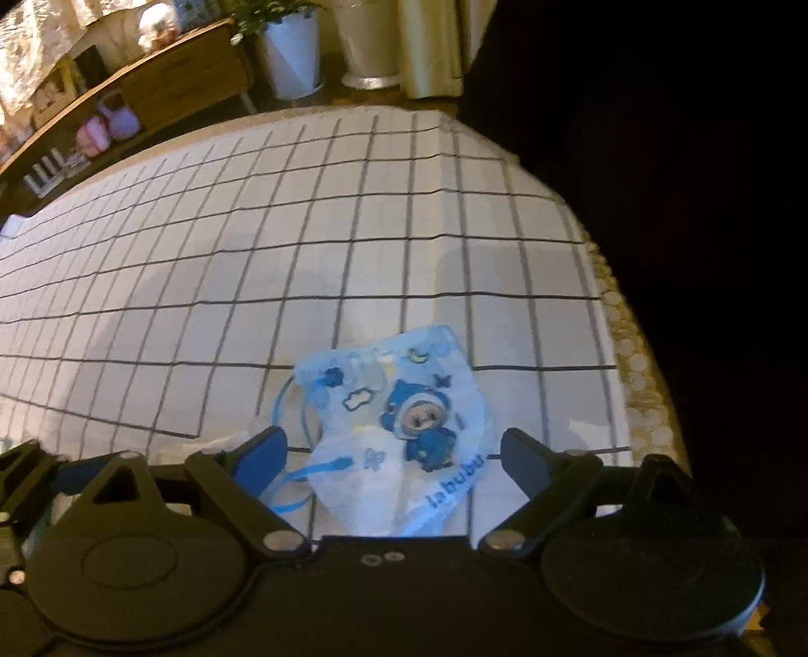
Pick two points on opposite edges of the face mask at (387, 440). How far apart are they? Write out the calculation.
True size ≈ 8.6 cm
Edges: (310, 459), (488, 417)
Apparent size = √((488 − 310)² + (459 − 417)²) = 183 px
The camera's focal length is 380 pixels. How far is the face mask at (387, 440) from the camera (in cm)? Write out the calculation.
Depth = focal length × true size ÷ apparent size = 380 × 8.6 ÷ 183 = 17.9 cm
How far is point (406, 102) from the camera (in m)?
1.213
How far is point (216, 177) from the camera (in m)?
0.310
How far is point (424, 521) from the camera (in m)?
0.156
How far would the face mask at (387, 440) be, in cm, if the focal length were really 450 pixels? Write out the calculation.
Depth = focal length × true size ÷ apparent size = 450 × 8.6 ÷ 183 = 21.1 cm
